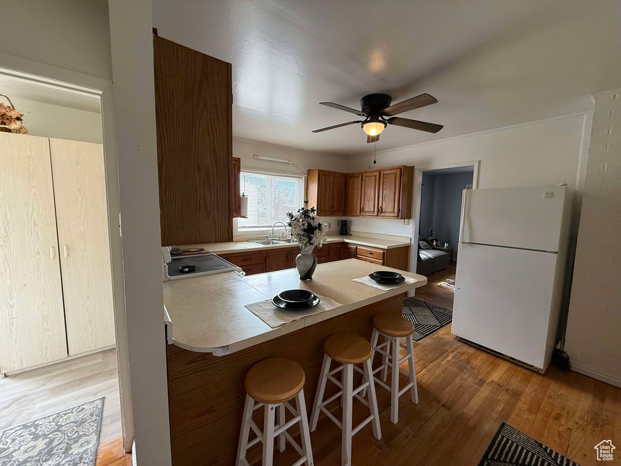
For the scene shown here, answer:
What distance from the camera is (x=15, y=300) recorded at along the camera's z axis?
2020mm

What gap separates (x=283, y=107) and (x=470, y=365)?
10.5 ft

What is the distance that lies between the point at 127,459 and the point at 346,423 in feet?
4.42

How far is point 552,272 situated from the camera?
2.07 m

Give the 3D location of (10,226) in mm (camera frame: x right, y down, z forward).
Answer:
(-2523, -54, 1965)

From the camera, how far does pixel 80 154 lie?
218cm

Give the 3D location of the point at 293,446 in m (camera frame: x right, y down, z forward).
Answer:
(-0.09, 1.14, 1.25)

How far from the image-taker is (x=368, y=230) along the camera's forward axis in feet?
15.5

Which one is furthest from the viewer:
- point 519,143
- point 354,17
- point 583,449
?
point 519,143

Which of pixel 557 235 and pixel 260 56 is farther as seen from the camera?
pixel 557 235

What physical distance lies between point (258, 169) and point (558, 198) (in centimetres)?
366

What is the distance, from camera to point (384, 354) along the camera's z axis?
5.77 feet

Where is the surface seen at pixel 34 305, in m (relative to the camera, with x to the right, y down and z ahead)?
(-2.47, 0.65, 2.09)

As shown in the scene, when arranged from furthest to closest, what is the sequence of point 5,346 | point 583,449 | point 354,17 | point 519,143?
1. point 519,143
2. point 5,346
3. point 583,449
4. point 354,17

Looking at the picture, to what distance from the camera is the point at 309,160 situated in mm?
4535

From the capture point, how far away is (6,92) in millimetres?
1985

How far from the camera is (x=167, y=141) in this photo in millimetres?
940

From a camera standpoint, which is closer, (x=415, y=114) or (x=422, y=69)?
(x=422, y=69)

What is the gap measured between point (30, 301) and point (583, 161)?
5521mm

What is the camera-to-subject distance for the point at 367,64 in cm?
165

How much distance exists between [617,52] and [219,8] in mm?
2469

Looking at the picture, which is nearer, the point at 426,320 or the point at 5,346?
the point at 5,346

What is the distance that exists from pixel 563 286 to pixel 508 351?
88cm
